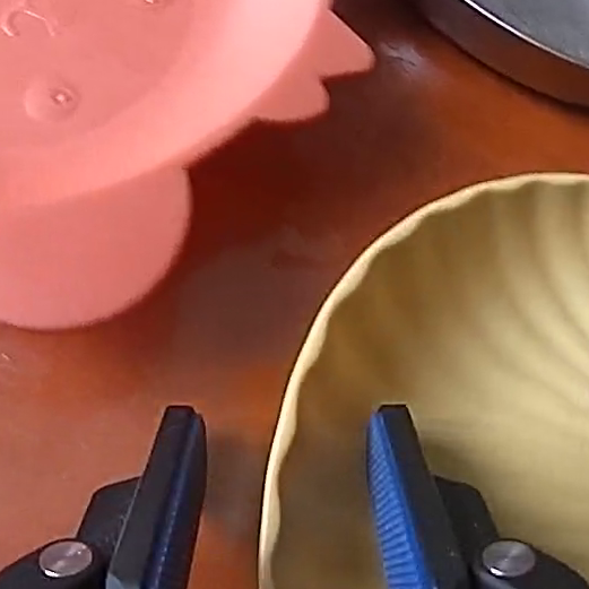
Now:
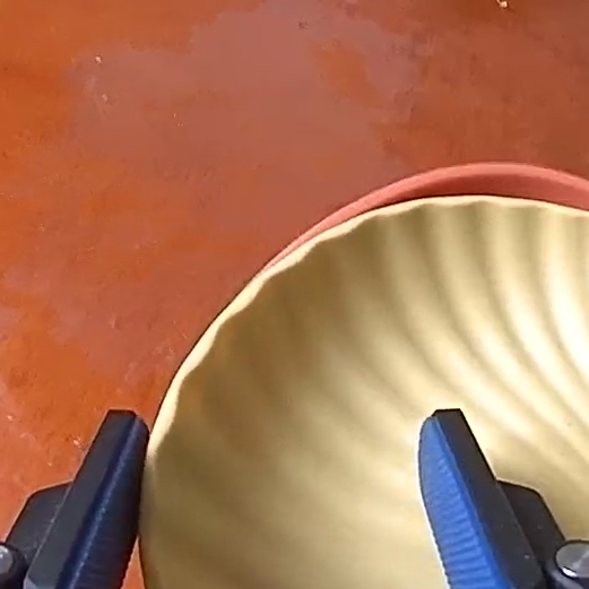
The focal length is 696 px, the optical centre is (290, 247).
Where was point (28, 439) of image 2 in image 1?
out of view
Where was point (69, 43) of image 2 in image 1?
out of view
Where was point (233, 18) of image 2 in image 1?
out of view
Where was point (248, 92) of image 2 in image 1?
out of view
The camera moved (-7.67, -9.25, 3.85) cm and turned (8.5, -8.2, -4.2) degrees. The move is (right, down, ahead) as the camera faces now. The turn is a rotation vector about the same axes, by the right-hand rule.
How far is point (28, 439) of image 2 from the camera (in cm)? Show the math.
Same point in image 1: out of view, so can't triangulate
Estimated depth: about 14.3 cm
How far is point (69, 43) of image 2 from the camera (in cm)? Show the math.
Same point in image 1: out of view, so can't triangulate
Estimated depth: about 22.1 cm
